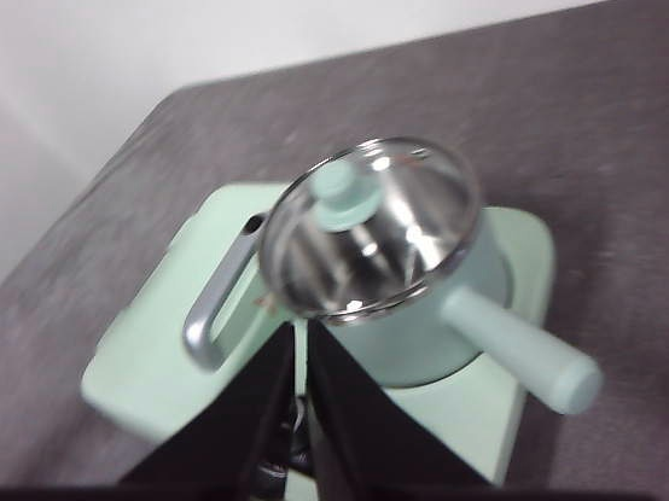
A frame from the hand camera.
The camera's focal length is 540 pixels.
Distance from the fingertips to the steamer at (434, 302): 21 cm.
